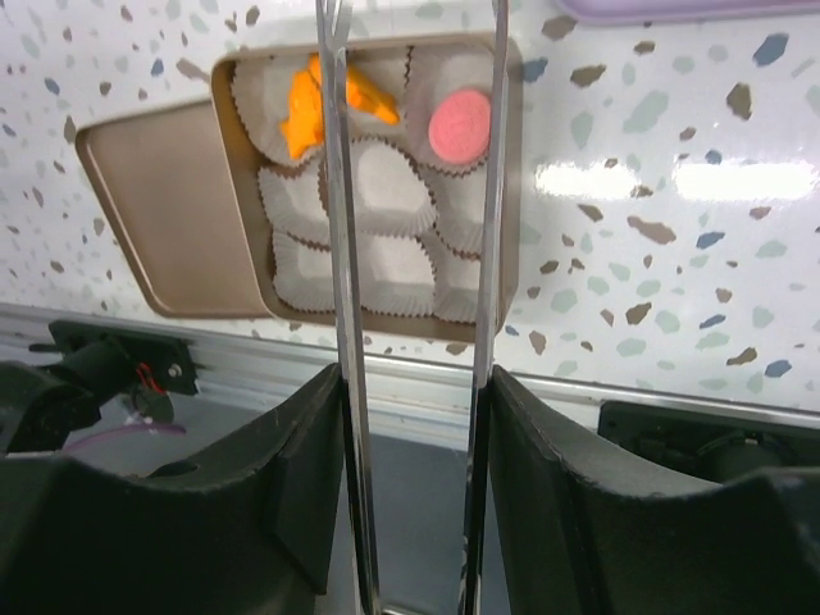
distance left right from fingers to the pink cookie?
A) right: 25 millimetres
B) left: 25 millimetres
A
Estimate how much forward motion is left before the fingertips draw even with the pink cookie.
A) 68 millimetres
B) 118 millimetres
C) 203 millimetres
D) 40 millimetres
C
